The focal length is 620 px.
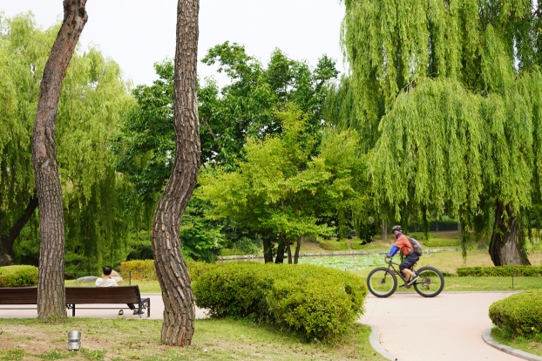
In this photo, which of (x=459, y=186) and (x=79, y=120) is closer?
(x=459, y=186)

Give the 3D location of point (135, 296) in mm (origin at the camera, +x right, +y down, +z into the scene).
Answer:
(-2698, 2316, 12351)

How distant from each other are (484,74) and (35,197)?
17.0 metres

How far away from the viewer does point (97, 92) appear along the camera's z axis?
24.4 metres

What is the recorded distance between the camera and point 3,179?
2364cm

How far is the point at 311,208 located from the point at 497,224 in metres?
7.26

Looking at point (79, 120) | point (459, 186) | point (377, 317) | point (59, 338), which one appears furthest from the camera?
point (79, 120)

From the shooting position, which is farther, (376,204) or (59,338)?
(376,204)

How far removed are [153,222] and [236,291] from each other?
3.50 metres

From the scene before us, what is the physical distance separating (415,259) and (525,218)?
7.26 m

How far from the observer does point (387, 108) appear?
18.8 m

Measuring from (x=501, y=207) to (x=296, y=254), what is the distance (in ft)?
24.0

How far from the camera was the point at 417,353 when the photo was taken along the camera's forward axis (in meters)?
9.03

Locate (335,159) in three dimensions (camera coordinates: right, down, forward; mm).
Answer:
(1933, -636, 18471)

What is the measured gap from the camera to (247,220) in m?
18.6

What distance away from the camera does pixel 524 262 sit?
73.3 feet

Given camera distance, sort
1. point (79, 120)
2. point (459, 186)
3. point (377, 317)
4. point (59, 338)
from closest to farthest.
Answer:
point (59, 338), point (377, 317), point (459, 186), point (79, 120)

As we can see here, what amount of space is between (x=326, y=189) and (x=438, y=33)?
612 centimetres

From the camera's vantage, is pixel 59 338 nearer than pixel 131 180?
Yes

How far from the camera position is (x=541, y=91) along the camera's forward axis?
59.4 ft

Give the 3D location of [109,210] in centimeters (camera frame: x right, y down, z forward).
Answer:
(-656, 122, 2515)

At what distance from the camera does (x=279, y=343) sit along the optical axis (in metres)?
9.37

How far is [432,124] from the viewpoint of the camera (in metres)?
17.7
